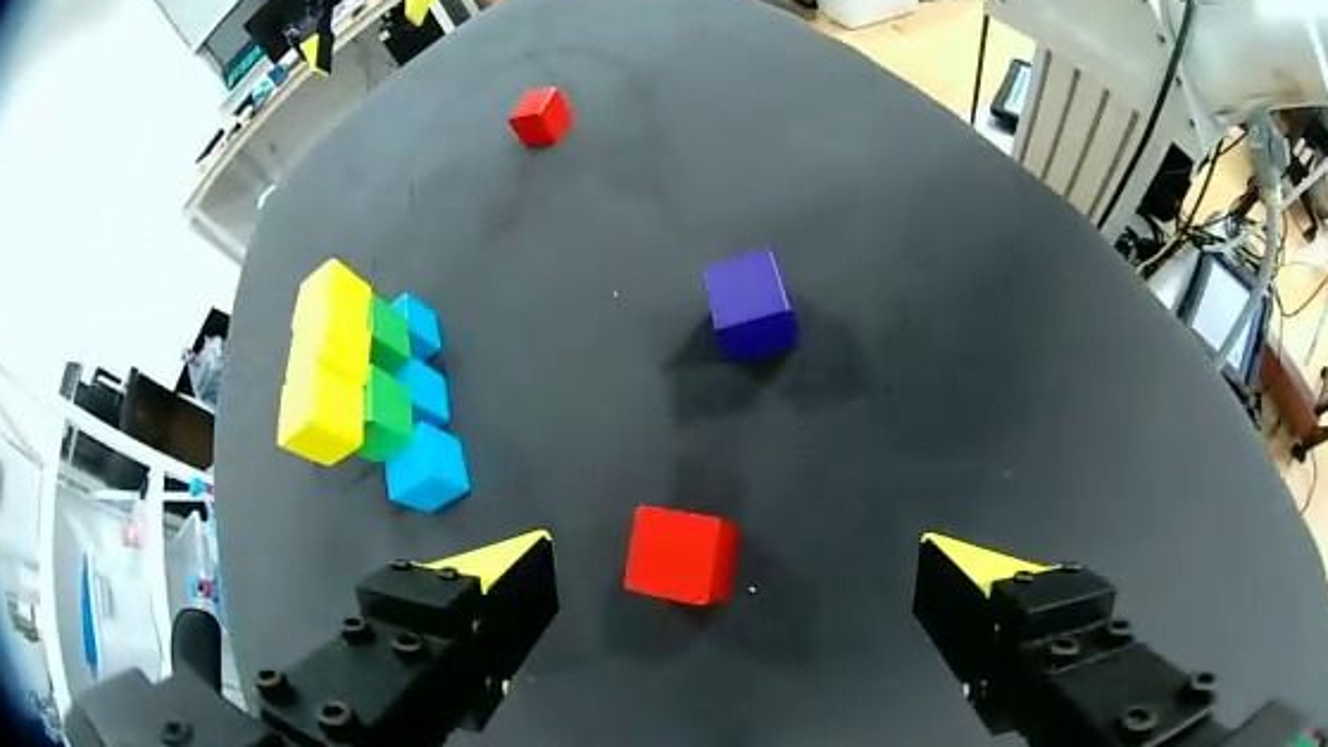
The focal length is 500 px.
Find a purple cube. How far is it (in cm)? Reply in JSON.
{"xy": [748, 300], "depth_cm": 19.1}
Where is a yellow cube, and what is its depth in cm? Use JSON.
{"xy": [320, 424], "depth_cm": 14.6}
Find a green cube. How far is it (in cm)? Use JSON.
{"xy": [389, 400], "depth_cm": 19.0}
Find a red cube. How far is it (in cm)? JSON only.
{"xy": [679, 550], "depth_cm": 15.6}
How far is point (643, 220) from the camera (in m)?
0.26
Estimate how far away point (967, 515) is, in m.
0.17
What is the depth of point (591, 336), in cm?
23.7
